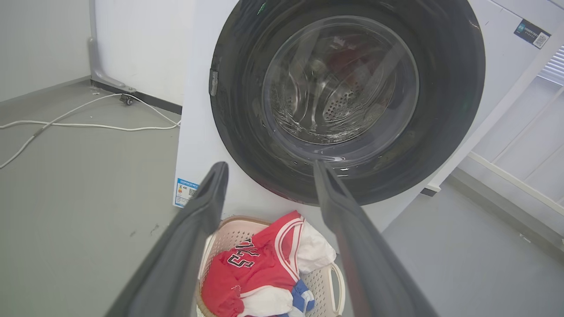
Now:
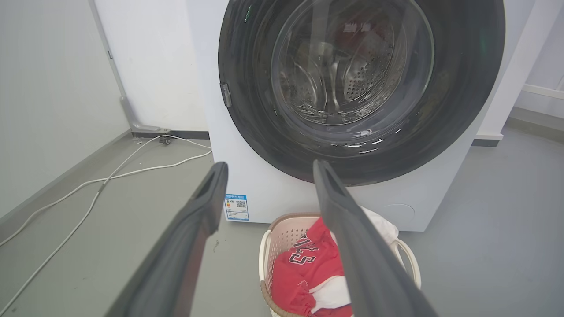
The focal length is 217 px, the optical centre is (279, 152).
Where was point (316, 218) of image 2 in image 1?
[265, 226]
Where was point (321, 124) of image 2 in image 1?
[295, 137]
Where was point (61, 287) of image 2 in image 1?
out of view
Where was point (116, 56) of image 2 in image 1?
out of view
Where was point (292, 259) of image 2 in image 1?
[231, 260]
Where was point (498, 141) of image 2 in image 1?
[435, 193]
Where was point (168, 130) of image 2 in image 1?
[134, 90]
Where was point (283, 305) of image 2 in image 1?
[212, 306]
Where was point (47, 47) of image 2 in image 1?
out of view
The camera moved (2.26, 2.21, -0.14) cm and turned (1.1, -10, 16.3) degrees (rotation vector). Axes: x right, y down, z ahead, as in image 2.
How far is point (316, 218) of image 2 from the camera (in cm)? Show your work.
In image 1: (265, 226)
Lens distortion: small
With the camera's turn undone = (265, 226) rotated by (-1.1, 10, -16.3) degrees = (325, 227)
Shift in x = 325 − 316 = 9 px, too small to triangulate
Depth ≈ 54.7 cm
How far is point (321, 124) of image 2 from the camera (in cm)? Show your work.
In image 1: (295, 137)
Lens distortion: small
With the camera's turn undone = (295, 137) rotated by (-1.1, 10, -16.3) degrees = (329, 131)
Shift in x = 329 − 321 = 8 px, too small to triangulate
Depth ≈ 52.3 cm
